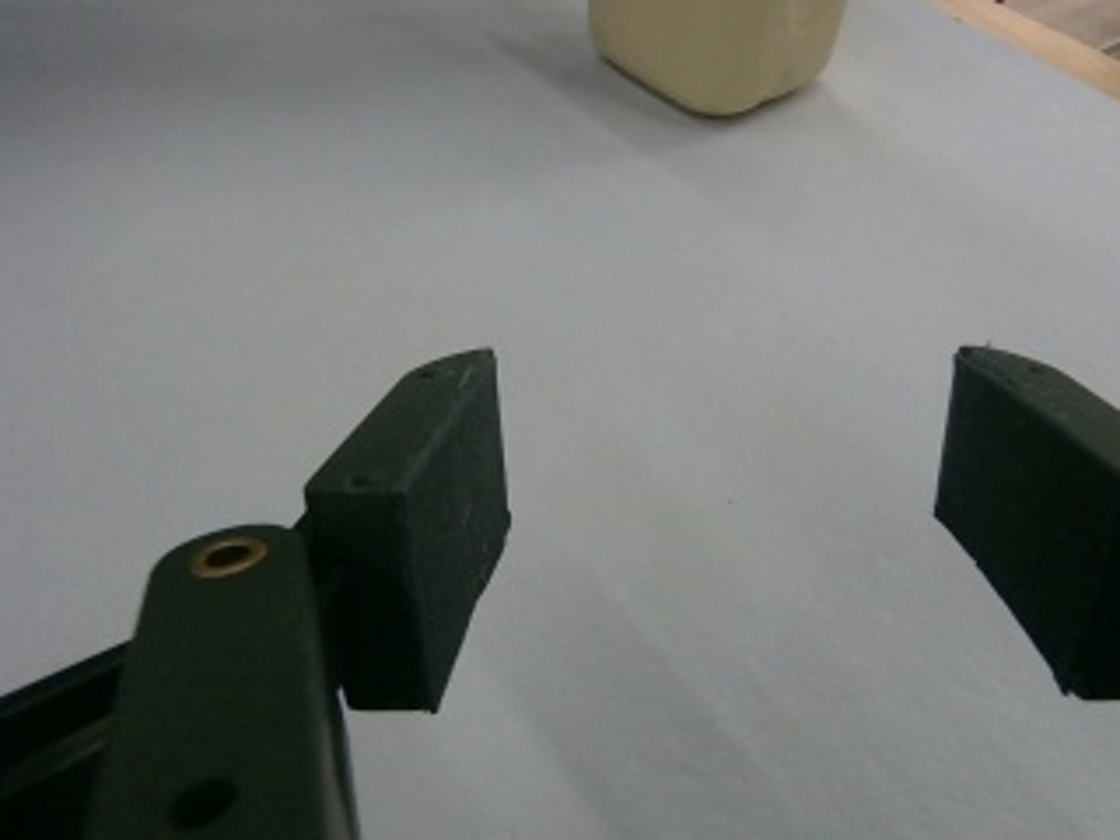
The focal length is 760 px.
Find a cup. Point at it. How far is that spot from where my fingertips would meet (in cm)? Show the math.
Where the fingertips would meet: at (731, 463), depth: about 11.2 cm
Cup: at (719, 50), depth: about 27.3 cm
Ahead = object depth - fingertip depth = 27.3 - 11.2 = 16.1 cm
Right of the fingertips: about 0.9 cm
Down from the fingertips: about -13.9 cm
Total distance = sqrt(ahead^2 + right^2 + down^2) = sqrt(16.1^2 + 0.9^2 + (-13.9)^2) = 21.3 cm
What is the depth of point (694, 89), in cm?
28.6
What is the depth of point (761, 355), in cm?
22.1
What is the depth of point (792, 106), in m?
0.314
